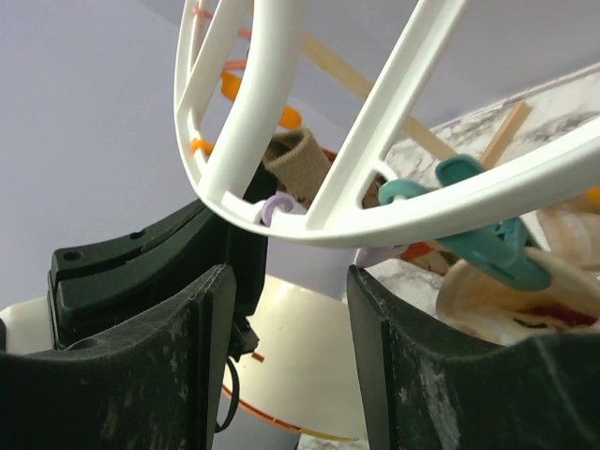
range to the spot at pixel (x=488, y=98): 65.5 cm
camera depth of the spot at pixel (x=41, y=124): 59.2 cm
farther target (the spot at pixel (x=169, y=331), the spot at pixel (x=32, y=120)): the spot at pixel (x=32, y=120)
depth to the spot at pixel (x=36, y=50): 59.5 cm
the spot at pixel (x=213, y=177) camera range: 17.1 cm
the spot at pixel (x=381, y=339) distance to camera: 8.3 cm
